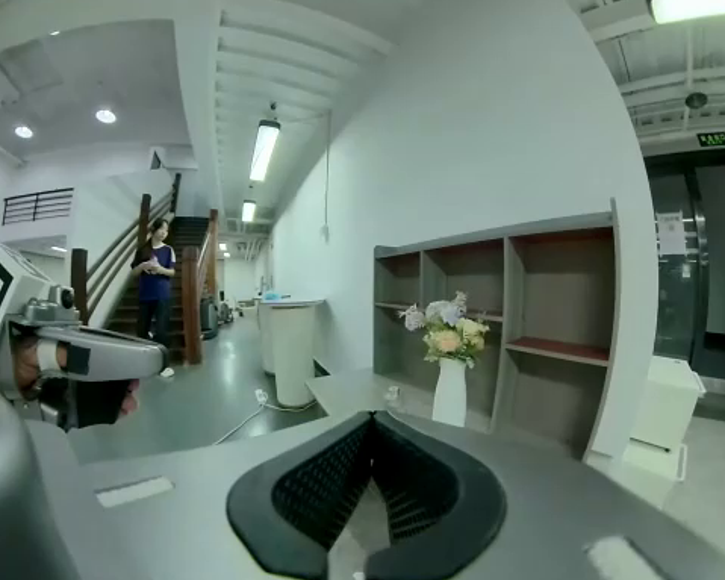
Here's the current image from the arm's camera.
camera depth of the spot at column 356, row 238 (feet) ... 5
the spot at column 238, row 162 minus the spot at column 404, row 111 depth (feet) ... 6
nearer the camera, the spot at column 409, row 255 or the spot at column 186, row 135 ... spot at column 409, row 255
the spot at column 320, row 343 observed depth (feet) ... 7
